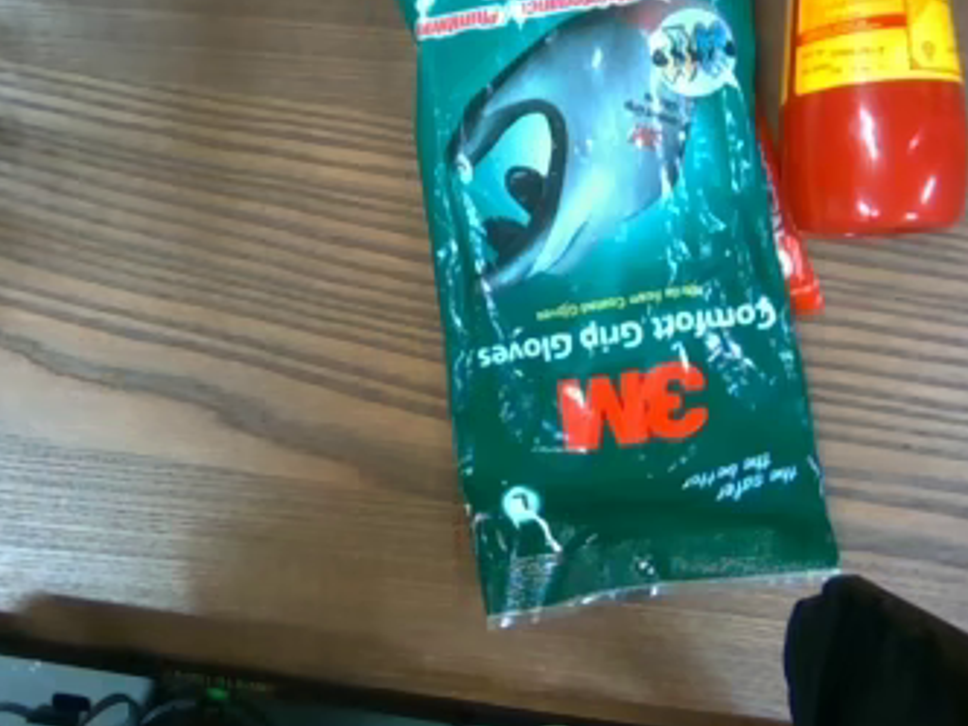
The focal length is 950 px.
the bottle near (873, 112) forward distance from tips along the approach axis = 9.7 in
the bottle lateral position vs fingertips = 6.9 in right
